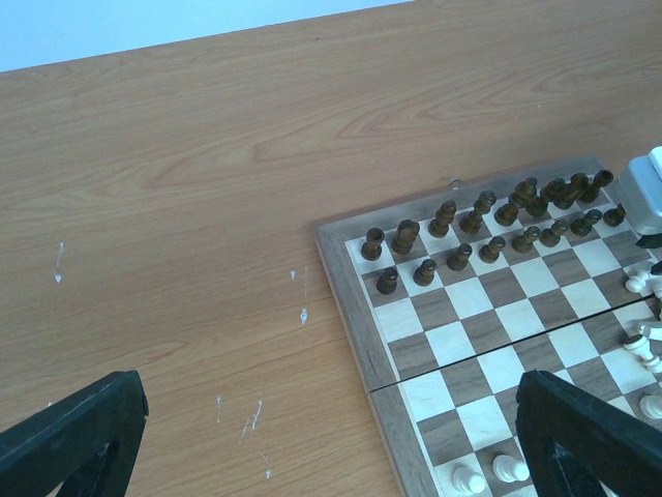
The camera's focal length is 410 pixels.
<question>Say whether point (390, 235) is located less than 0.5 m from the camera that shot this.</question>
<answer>Yes</answer>
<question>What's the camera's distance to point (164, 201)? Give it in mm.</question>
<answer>389 mm</answer>
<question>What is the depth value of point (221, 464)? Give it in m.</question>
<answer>0.291 m</answer>
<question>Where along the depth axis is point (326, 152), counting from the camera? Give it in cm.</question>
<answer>41.9 cm</answer>
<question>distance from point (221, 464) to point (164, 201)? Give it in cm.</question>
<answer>23.9 cm</answer>
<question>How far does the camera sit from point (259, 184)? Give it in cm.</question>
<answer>40.0 cm</answer>
